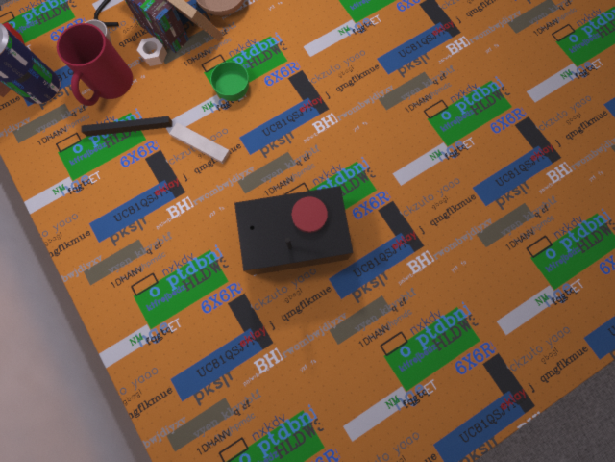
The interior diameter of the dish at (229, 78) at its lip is 60mm.
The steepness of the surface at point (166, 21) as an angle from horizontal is 90 deg.
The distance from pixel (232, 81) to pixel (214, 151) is 132mm.
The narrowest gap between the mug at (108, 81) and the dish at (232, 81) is 142mm.
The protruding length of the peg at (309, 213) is 10mm.
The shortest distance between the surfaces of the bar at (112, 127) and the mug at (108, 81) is 28mm.
